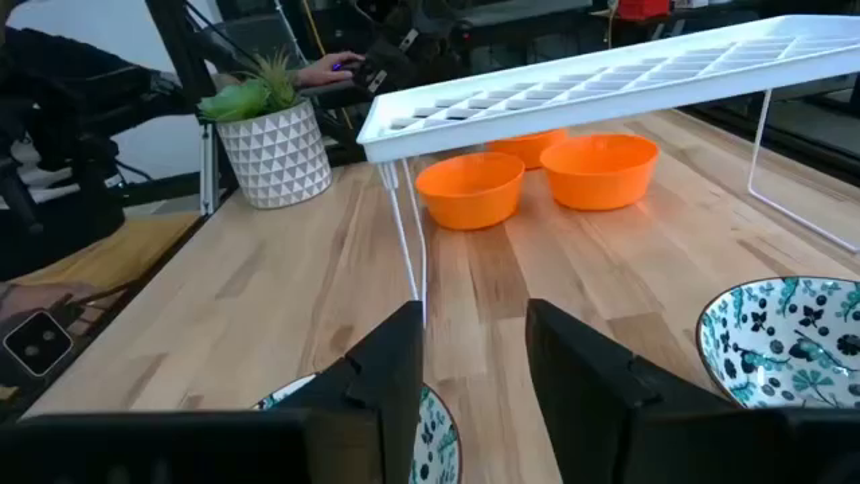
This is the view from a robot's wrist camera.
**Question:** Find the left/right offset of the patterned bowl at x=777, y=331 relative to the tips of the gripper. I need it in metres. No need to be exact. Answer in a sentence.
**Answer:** Relative to the jaws, the side-to-side position of the patterned bowl at x=777, y=331 is 0.17 m to the right.

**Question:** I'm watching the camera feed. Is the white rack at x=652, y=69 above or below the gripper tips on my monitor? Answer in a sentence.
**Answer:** In the picture, the white rack at x=652, y=69 is above the gripper tips.

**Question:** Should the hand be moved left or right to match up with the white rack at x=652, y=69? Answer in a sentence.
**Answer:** Horizontally, the white rack at x=652, y=69 is offset from the gripper to the right.

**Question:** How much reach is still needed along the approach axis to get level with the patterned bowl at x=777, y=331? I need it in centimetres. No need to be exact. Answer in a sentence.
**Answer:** Along the tool axis, the patterned bowl at x=777, y=331 sits beyond the tool tip by 11 cm.

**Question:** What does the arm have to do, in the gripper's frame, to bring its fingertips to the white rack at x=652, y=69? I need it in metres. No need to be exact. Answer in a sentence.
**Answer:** In the gripper's frame, the offset from the fingertips to the white rack at x=652, y=69 is 0.15 m to the right, 0.06 m up and 0.24 m forward.

